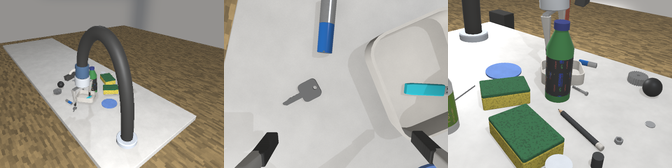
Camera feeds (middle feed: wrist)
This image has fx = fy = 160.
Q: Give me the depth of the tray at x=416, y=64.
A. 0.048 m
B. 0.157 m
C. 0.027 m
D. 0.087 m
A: B
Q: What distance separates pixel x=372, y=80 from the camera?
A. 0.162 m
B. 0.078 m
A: A
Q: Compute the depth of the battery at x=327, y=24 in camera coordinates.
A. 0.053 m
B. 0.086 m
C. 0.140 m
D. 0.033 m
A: C
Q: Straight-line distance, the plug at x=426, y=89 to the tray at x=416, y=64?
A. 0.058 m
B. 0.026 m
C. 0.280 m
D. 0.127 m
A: B
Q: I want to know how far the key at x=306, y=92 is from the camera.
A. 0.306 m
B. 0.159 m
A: B
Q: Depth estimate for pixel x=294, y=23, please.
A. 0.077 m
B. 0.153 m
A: B
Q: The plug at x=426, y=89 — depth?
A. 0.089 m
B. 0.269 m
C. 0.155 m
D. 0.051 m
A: C
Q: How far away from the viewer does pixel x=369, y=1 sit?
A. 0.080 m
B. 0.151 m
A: B
